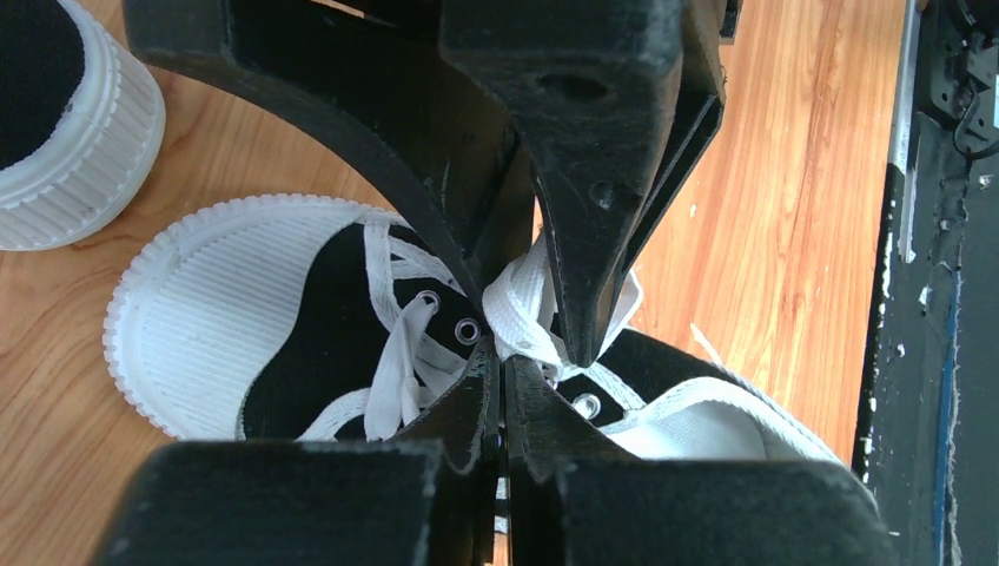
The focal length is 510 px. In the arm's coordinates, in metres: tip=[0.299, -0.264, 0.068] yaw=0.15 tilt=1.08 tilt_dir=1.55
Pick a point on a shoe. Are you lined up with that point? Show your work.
Shoe: pixel (81, 109)
Spot straight below the gripper: (456, 354)
Offset right in the image ≈ -0.114 m
Offset up in the image ≈ 0.058 m
Image right, in the arm's axes = (cos(yaw), sin(yaw)) = (cos(0.15), sin(0.15)) = (0.989, 0.149)
Image up, in the arm's axes = (-sin(yaw), cos(yaw)) = (-0.149, 0.989)
Move = offset right × image right + offset up × image up = -0.114 × (0.989, 0.149) + 0.058 × (-0.149, 0.989) = (-0.121, 0.040) m
Goal = tip + move = (0.299, -0.264) + (-0.121, 0.040) = (0.178, -0.224) m
Length of the move = √((-0.121)² + 0.040²) = 0.127 m
Lined up (within 0.02 m)? 0.127 ≥ 0.02, so no
